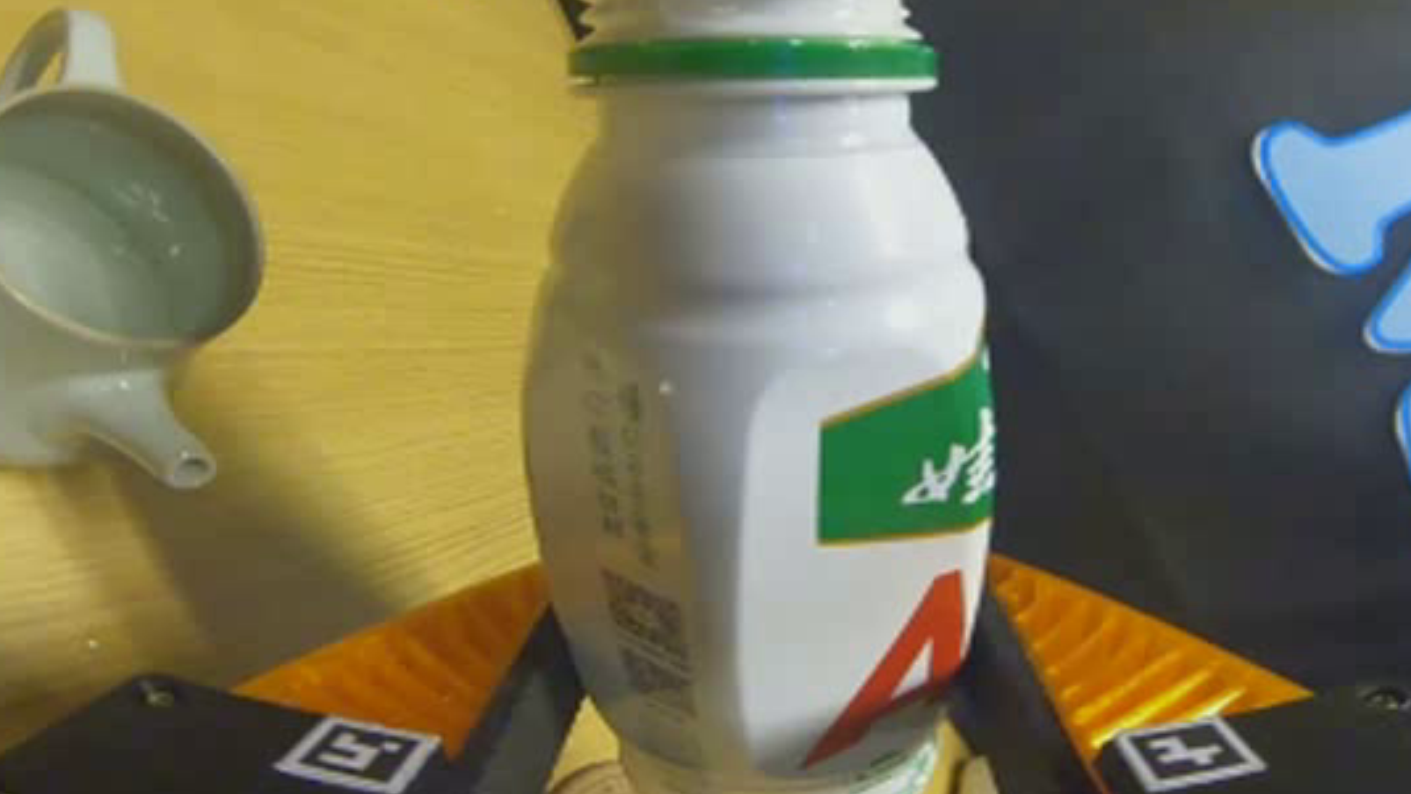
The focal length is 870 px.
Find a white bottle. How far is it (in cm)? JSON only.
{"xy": [758, 338], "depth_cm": 8.2}
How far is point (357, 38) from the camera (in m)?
0.312
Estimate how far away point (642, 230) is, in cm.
8.4
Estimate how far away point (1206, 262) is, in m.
0.453
